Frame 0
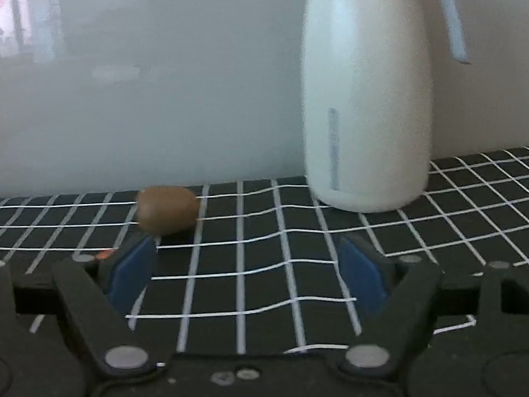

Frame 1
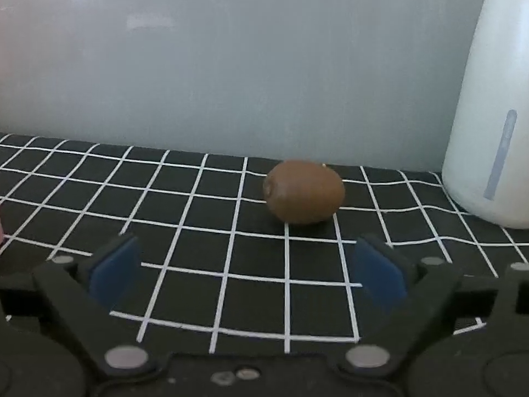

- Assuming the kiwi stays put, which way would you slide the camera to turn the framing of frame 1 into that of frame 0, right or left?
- Right
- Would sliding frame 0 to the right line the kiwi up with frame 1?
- Yes
